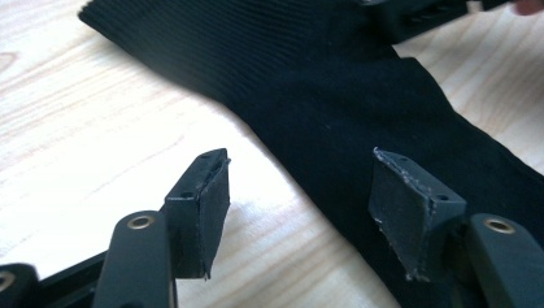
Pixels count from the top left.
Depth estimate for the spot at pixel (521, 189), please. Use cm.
10.7 centimetres.
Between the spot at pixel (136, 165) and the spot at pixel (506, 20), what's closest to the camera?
The spot at pixel (136, 165).
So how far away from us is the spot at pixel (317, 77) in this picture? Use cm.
13.3 centimetres.
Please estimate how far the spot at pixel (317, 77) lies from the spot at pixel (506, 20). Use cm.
14.6 centimetres.
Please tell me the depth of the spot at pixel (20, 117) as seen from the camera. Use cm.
13.0 centimetres.
